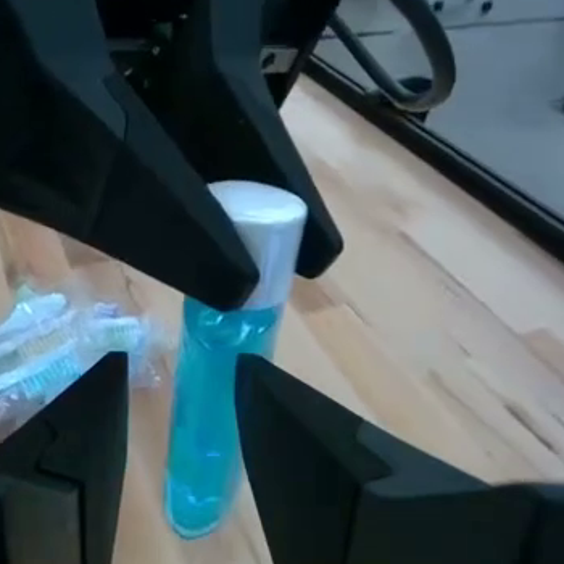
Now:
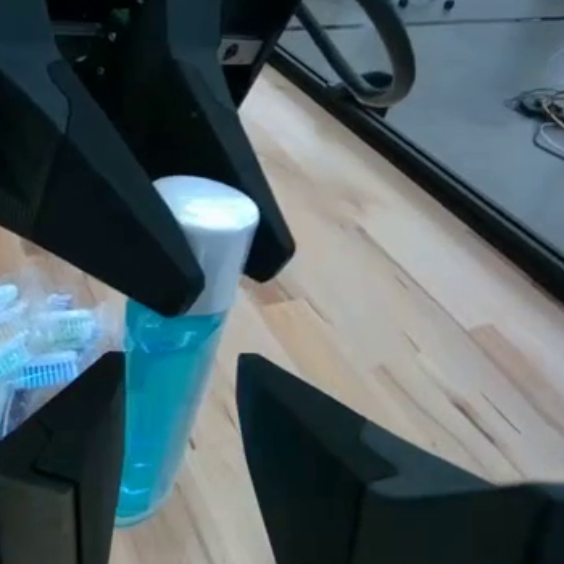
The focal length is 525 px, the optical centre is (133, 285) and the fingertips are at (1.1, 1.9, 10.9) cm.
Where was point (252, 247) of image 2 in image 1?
[302, 245]
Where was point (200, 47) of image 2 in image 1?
[242, 56]
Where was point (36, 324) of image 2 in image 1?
[85, 331]
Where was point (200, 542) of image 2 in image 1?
[251, 549]
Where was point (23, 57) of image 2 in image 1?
[81, 72]
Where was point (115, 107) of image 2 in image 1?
[166, 116]
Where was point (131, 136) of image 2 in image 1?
[183, 143]
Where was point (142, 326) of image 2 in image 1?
[201, 324]
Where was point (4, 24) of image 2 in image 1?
[64, 43]
